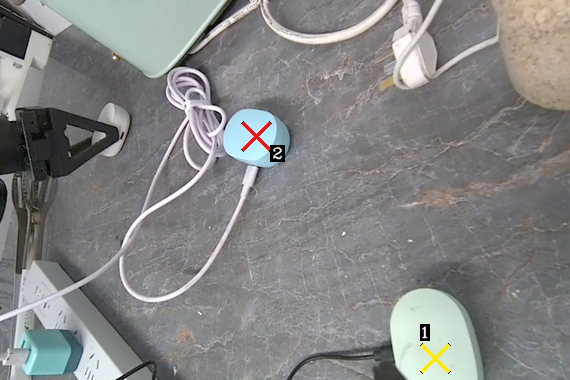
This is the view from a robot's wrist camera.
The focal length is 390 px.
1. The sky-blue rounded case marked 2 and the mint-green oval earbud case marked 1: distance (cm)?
Approximately 20.7 centimetres.
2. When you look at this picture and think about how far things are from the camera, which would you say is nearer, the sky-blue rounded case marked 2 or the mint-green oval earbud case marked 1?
That's the mint-green oval earbud case.
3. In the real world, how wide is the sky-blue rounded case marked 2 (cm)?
I'd say 5.9 centimetres.
